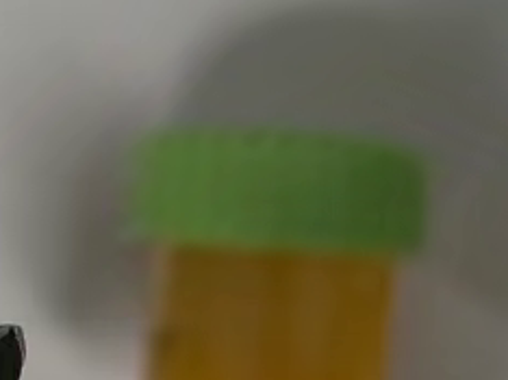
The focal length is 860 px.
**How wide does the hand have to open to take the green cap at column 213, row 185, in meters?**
0.013 m

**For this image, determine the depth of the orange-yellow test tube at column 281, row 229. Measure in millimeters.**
94 mm

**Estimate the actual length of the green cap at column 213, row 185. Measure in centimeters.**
3.6 cm

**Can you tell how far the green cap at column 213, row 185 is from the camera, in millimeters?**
95 mm

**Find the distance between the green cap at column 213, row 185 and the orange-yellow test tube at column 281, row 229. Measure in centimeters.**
0.9 cm

